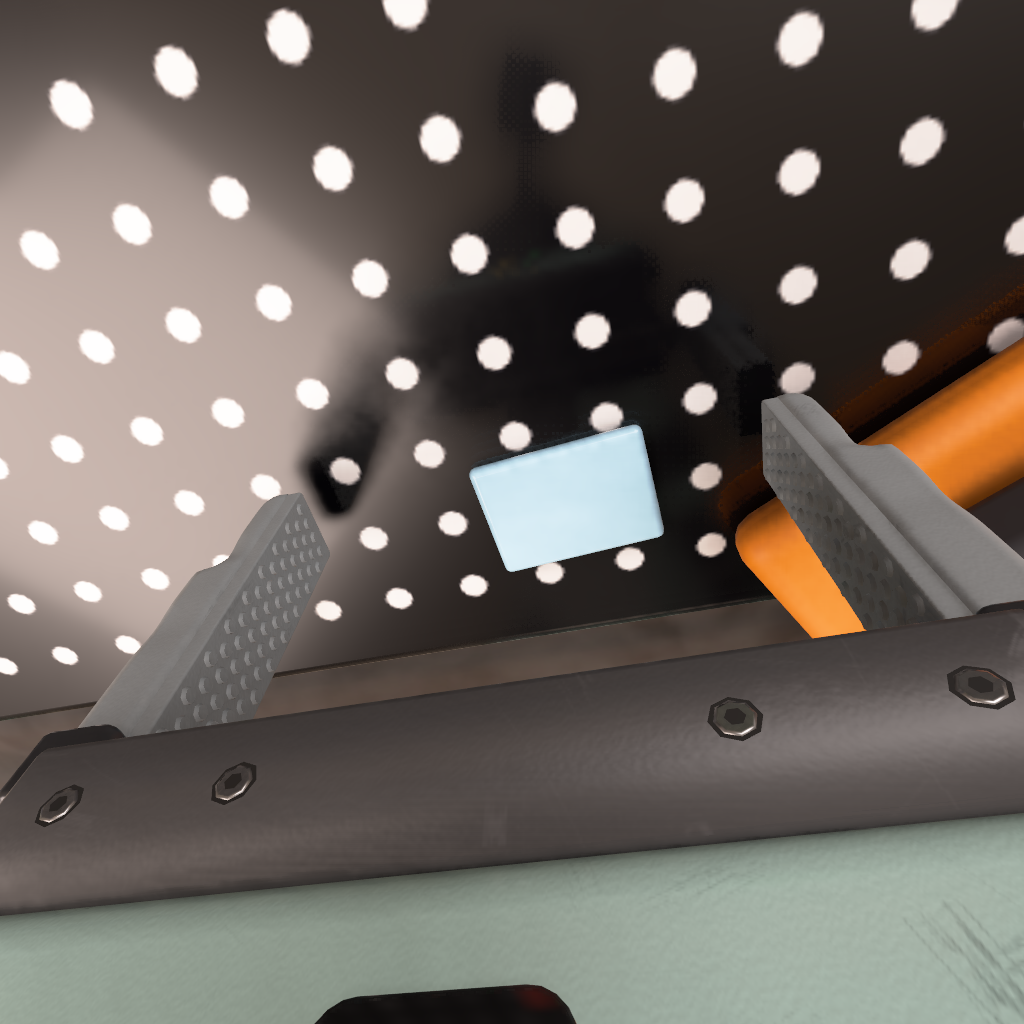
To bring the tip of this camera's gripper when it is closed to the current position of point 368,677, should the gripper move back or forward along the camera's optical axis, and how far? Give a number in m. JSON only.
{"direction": "forward", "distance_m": 0.068}

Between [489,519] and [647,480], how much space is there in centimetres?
4.2

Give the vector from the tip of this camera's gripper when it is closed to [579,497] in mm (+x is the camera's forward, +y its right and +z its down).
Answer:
(8, 14, 3)

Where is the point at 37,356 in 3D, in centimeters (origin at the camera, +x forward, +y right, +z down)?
(14.8, -11.3, -3.7)

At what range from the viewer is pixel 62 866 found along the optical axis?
6.0 cm

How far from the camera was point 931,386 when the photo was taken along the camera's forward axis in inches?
5.80

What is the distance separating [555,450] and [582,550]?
0.03 metres

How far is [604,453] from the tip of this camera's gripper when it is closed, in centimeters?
2.0

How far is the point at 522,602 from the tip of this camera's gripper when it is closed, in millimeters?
47

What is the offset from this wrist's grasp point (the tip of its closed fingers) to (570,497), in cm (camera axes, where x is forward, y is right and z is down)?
(0.8, 1.1, 0.3)

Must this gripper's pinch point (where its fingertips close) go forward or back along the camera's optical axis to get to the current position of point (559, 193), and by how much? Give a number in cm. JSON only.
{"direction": "back", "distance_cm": 2.5}

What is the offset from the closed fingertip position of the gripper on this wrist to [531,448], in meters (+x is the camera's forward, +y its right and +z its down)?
(0.006, 0.001, -0.009)

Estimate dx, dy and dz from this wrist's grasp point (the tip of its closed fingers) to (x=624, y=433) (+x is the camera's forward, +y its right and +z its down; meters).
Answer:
(-0.001, 0.024, -0.012)

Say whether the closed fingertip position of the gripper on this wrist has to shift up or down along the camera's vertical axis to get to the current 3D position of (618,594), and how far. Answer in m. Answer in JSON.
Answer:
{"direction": "down", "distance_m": 0.031}

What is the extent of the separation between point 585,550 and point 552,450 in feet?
0.10

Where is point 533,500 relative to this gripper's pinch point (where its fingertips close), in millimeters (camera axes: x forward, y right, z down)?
(9, 2, 4)

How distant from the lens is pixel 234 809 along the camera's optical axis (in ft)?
0.20

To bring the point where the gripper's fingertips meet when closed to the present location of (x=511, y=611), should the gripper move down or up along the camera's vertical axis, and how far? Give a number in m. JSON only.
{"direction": "down", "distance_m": 0.037}

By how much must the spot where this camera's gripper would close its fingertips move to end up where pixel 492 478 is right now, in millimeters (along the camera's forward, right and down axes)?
(6, -9, -1)

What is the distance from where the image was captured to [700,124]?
12.0cm
